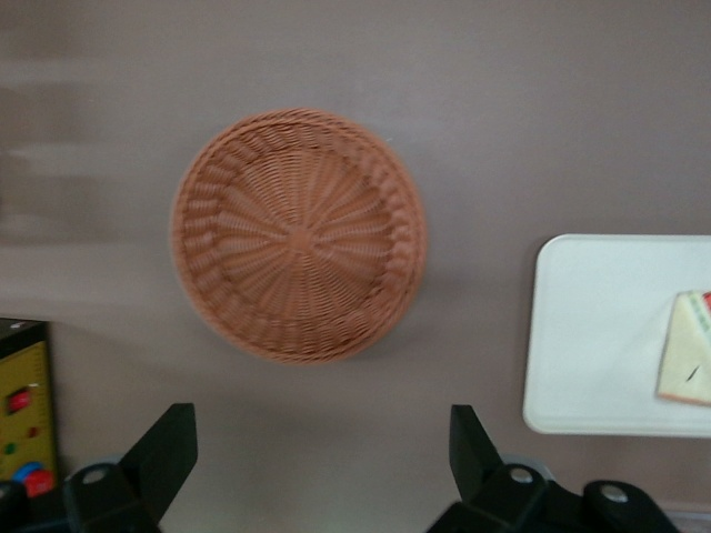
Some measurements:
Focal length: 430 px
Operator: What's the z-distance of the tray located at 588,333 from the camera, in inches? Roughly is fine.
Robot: ~22 in
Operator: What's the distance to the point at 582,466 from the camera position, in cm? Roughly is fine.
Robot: ~59 cm
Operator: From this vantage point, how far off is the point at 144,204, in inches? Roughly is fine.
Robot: ~21 in
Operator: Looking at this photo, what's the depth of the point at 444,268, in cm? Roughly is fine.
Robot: ~54 cm
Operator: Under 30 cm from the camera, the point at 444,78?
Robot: no
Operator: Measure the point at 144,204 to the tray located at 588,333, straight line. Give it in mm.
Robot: ~590 mm
